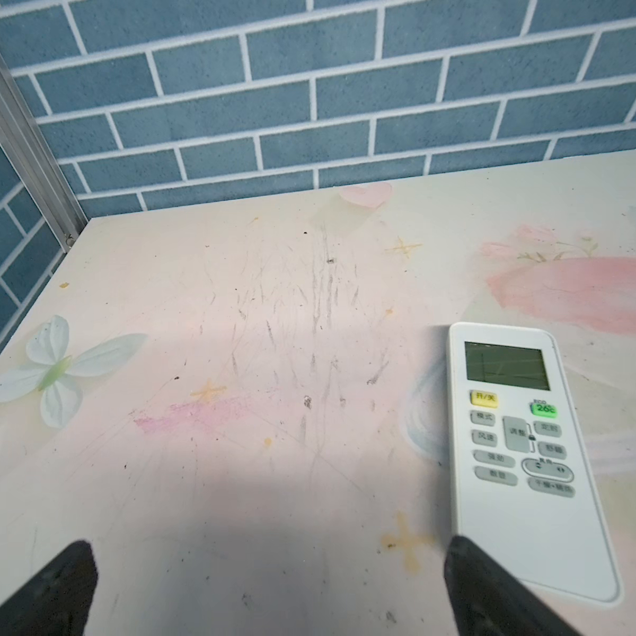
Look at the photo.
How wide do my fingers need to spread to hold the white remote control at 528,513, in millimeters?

That'd be about 64 mm.

